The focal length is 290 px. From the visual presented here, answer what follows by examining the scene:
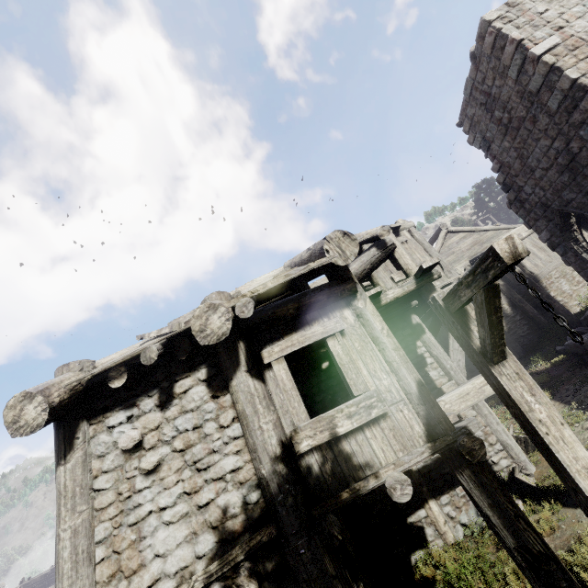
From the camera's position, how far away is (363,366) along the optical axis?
4.39m

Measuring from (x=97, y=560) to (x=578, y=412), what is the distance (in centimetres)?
1167

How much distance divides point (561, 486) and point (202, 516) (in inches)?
294

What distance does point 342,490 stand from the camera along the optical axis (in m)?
3.75

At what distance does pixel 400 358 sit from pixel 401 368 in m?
0.15

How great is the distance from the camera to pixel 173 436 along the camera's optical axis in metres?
4.15

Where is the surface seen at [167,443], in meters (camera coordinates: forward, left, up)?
(4.12, 1.77, -2.09)

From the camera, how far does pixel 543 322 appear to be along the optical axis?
1605 centimetres

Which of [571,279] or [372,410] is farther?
[571,279]

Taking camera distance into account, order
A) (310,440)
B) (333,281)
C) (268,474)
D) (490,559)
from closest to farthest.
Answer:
(268,474), (310,440), (333,281), (490,559)

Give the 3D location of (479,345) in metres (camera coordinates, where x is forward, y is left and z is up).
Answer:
(3.10, -1.95, -0.55)

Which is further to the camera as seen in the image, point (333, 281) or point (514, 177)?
point (514, 177)

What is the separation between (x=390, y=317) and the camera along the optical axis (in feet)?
30.0

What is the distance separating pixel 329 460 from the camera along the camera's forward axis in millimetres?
3906

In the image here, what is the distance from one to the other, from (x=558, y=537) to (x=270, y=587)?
5.59 metres

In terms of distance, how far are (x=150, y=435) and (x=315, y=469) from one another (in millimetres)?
2372

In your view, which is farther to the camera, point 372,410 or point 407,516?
point 407,516

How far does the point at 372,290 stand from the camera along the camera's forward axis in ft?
23.1

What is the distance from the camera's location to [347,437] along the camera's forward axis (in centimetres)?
401

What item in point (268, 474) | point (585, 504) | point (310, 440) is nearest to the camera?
point (585, 504)

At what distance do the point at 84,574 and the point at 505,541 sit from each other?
4.93 meters

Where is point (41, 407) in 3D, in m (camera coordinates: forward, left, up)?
(3.72, 3.19, -1.43)

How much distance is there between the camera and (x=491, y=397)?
13266 mm
